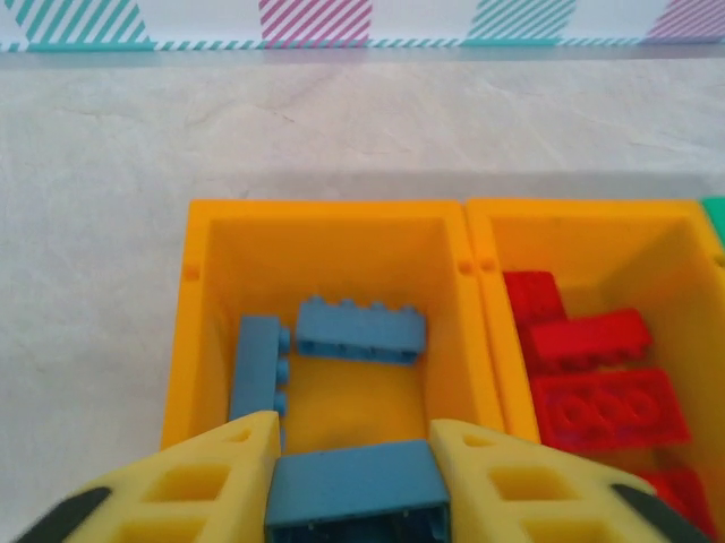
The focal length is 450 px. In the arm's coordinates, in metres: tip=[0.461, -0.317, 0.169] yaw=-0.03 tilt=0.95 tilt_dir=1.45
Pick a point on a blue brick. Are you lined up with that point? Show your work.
Blue brick: pixel (357, 490)
Spot straight below the gripper: (359, 441)
Error right in the image ~ -0.002 m
Error up in the image ~ -0.009 m
Image right, in the arm's axes = (cos(yaw), sin(yaw)) = (cos(-0.03), sin(-0.03)) = (1.000, -0.030)
Image up, in the arm's axes = (-sin(yaw), cos(yaw)) = (0.030, 1.000)
Move = error right * image right + error up * image up = -0.002 * (1.000, -0.030) + (-0.009) * (0.030, 1.000) = (-0.002, -0.009) m
New position = tip + move = (0.461, -0.317) + (-0.002, -0.009) = (0.459, -0.326) m
Length of the move = sqrt((-0.002)**2 + (-0.009)**2) = 0.009 m
Lined up (within 0.02 m)? 0.009 < 0.02, so yes
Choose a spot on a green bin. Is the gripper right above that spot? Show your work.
Green bin: pixel (716, 214)
Spot straight below the gripper: (359, 441)
Error right in the image ~ 0.181 m
Error up in the image ~ 0.110 m
Image right, in the arm's axes = (cos(yaw), sin(yaw)) = (cos(-0.03), sin(-0.03)) = (1.000, -0.030)
Image up, in the arm's axes = (-sin(yaw), cos(yaw)) = (0.030, 1.000)
Move = error right * image right + error up * image up = 0.181 * (1.000, -0.030) + 0.110 * (0.030, 1.000) = (0.184, 0.105) m
New position = tip + move = (0.461, -0.317) + (0.184, 0.105) = (0.645, -0.212) m
Length of the move = sqrt(0.184**2 + 0.105**2) = 0.212 m
Lined up (within 0.02 m)? 0.212 >= 0.02, so no
